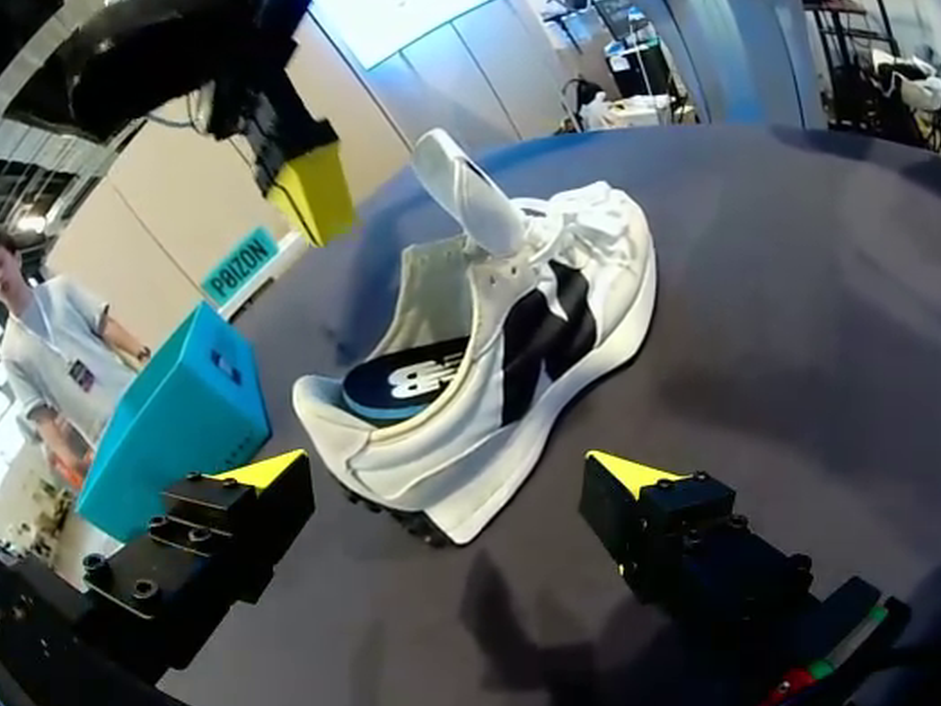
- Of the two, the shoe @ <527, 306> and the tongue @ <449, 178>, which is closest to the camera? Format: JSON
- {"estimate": "tongue"}
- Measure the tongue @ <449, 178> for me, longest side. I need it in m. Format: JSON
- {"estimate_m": 0.074}
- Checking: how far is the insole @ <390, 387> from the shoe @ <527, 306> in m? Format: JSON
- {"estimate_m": 0.082}
